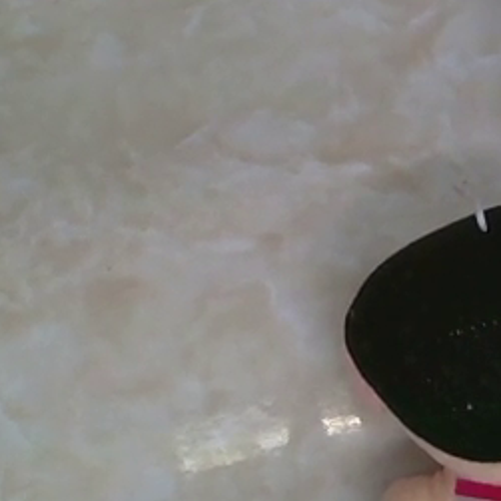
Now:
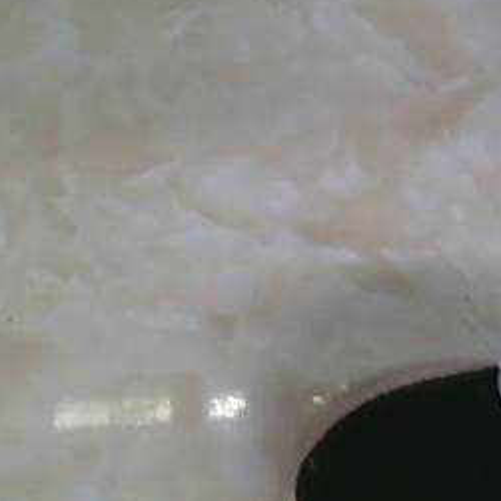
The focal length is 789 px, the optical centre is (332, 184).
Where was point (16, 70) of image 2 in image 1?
[77, 80]
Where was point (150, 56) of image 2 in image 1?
[177, 47]
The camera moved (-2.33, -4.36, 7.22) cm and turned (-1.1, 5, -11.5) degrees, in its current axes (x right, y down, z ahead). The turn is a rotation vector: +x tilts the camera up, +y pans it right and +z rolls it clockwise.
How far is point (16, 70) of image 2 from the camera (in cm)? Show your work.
Same point in image 1: (77, 80)
Lens distortion: small
Without the rotation = (77, 80) rotated by (1.1, -5, 11.5) degrees = (27, 4)
Disparity in y = 4 − 70 = -66 px
Pixels from centre = 4 − 184 = -180 px
Depth = (focal length × move down − pixels from centre × move ahead) ÷ disparity = (789 × (-4.36) − (-180) × 7.22) ÷ (-66) = (-3440.04 − (-1299.6)) ÷ (-66) = -2140.44 ÷ (-66) = 32.4 cm
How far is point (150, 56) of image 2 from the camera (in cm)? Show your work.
Same point in image 1: (177, 47)
Lens distortion: small
Without the rotation = (177, 47) rotated by (1.1, -5, 11.5) degrees = (137, -7)
Disparity in y = -7 − 56 = -63 px
Pixels from centre = -7 − 184 = -191 px
Depth = (focal length × move down − pixels from centre × move ahead) ÷ disparity = (789 × (-4.36) − (-191) × 7.22) ÷ (-63) = (-3440.04 − (-1379.02)) ÷ (-63) = -2061.02 ÷ (-63) = 32.7 cm
